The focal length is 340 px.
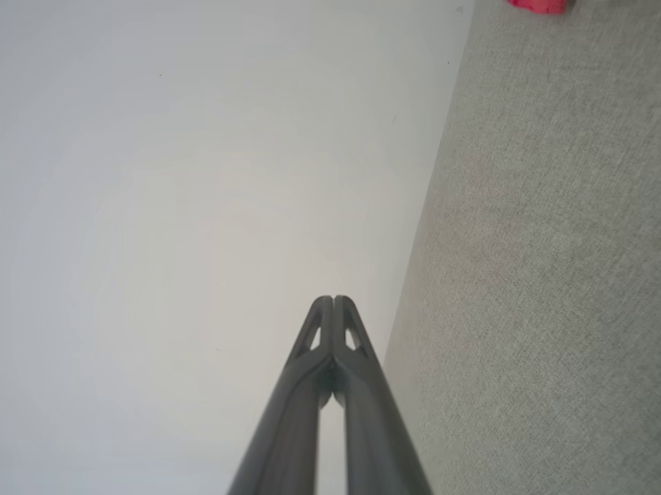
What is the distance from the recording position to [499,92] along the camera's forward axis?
0.24m

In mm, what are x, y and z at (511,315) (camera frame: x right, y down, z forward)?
(108, 41, 204)

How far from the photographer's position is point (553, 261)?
173mm

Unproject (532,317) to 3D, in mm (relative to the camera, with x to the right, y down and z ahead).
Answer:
(110, 39, 186)

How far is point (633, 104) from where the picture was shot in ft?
0.44

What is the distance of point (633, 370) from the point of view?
12.9 cm

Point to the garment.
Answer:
(538,5)

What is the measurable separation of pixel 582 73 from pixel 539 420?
0.18m

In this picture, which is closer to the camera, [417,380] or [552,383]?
[552,383]

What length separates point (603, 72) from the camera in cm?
14.8

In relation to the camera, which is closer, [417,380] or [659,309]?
[659,309]

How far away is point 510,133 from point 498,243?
0.07 m

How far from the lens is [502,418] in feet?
0.68

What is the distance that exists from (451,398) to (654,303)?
181 mm

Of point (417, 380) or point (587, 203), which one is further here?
point (417, 380)

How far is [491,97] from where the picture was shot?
24.6 centimetres

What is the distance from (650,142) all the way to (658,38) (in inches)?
1.58

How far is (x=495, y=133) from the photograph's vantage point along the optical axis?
23.6 centimetres
